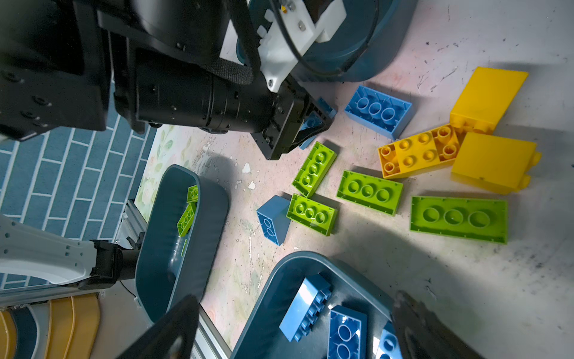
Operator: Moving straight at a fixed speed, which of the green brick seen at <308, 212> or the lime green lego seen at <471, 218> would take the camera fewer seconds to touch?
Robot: the lime green lego
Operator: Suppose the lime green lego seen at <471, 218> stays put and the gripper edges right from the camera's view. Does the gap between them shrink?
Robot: yes
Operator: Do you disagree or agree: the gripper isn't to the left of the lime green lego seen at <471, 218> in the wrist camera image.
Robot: disagree
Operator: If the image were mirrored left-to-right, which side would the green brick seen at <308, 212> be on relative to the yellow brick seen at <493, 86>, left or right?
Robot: right
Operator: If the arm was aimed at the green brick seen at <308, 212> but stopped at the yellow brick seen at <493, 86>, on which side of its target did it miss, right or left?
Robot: right
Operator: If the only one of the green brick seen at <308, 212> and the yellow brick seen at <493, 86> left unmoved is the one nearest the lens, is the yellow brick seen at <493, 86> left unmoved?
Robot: yes
